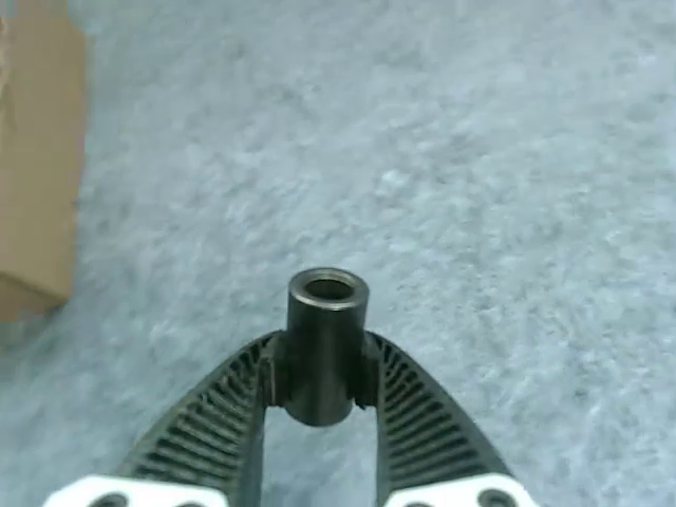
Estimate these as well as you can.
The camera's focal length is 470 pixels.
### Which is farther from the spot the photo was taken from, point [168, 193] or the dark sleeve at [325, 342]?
point [168, 193]

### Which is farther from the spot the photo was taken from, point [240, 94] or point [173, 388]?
point [240, 94]

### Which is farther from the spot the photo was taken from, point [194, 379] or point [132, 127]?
point [132, 127]

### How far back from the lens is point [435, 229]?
roughly 18.0 cm

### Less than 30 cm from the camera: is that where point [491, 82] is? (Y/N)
Y

